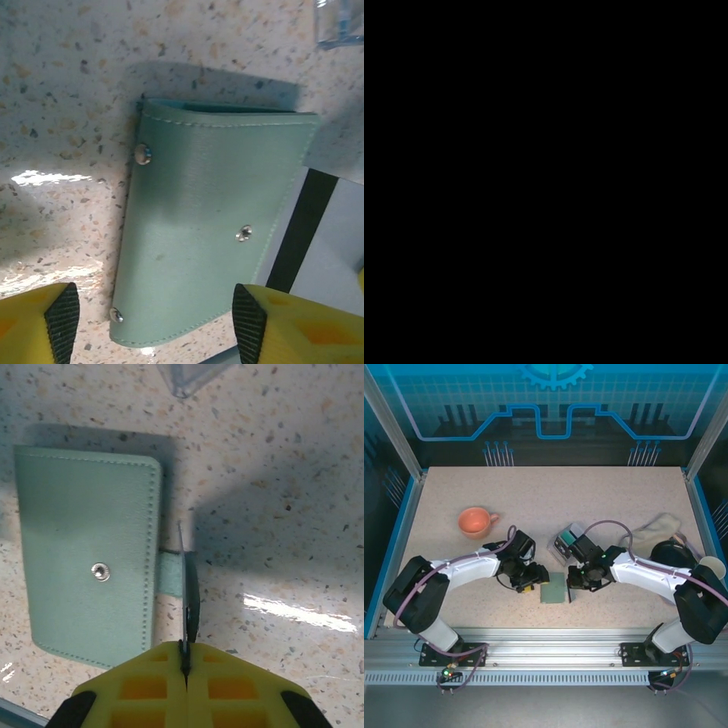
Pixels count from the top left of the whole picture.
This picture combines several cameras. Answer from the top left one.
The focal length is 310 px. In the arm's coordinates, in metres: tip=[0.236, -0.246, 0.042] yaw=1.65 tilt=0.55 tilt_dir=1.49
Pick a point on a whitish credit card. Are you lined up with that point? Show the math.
Whitish credit card: pixel (350, 242)
Where the gripper would land: (119, 248)
Error right in the picture ≈ 0.095 m
Error up in the picture ≈ -0.014 m
Picture right, in the arm's axes = (cos(yaw), sin(yaw)) = (cos(1.65), sin(1.65)) = (-0.079, 0.997)
Picture up, in the arm's axes = (-sin(yaw), cos(yaw)) = (-0.997, -0.079)
Move = error right × picture right + error up × picture up = 0.095 × (-0.079, 0.997) + (-0.014) × (-0.997, -0.079) = (0.006, 0.096) m
Goal = tip + move = (0.236, -0.246) + (0.006, 0.096) = (0.242, -0.150) m
Distance to move = √(0.006² + 0.096²) = 0.096 m
Lined up (within 0.02 m)? 0.096 ≥ 0.02, so no
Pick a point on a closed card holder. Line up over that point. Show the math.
Closed card holder: pixel (206, 226)
Where the gripper would land: (119, 248)
Error right in the picture ≈ 0.031 m
Error up in the picture ≈ 0.005 m
Picture right, in the arm's axes = (cos(yaw), sin(yaw)) = (cos(1.65), sin(1.65)) = (-0.079, 0.997)
Picture up, in the arm's axes = (-sin(yaw), cos(yaw)) = (-0.997, -0.079)
Move = error right × picture right + error up × picture up = 0.031 × (-0.079, 0.997) + 0.005 × (-0.997, -0.079) = (-0.007, 0.031) m
Goal = tip + move = (0.236, -0.246) + (-0.007, 0.031) = (0.229, -0.215) m
Distance to move = √((-0.007)² + 0.031²) = 0.032 m
Lined up before moving (within 0.02 m)? 0.032 ≥ 0.02, so no
